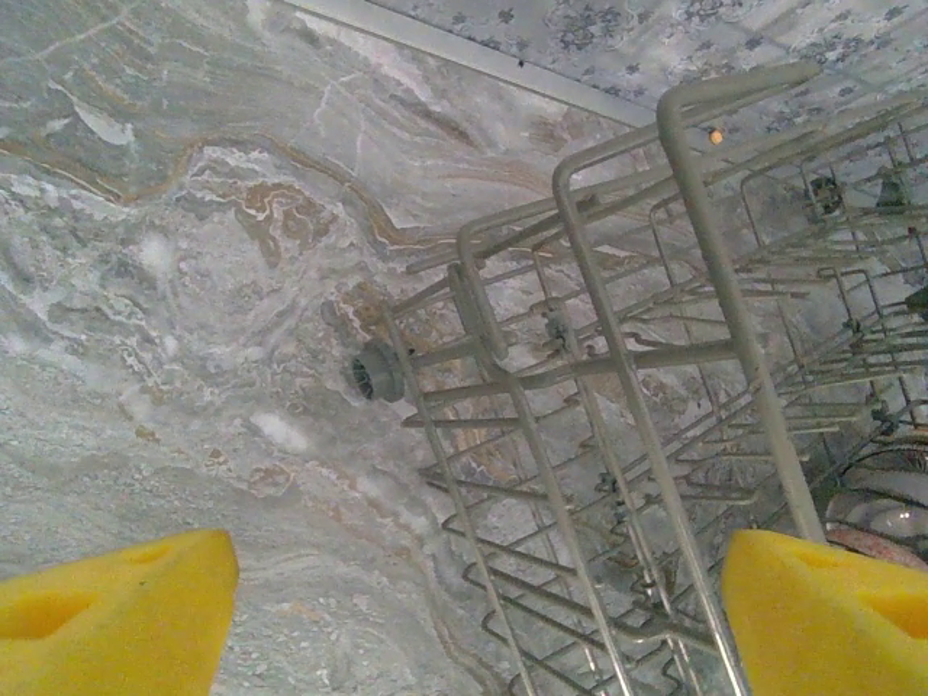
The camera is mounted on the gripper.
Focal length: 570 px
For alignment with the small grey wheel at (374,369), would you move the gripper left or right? left
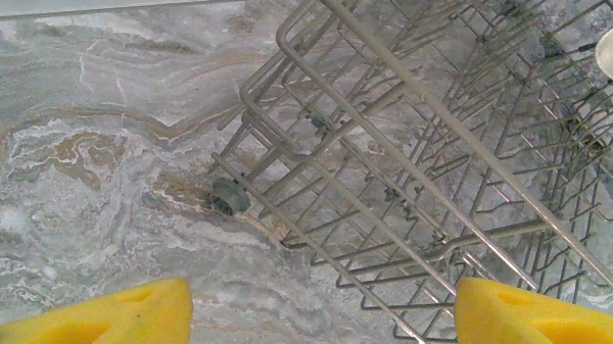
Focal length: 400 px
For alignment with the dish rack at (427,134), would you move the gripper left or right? right
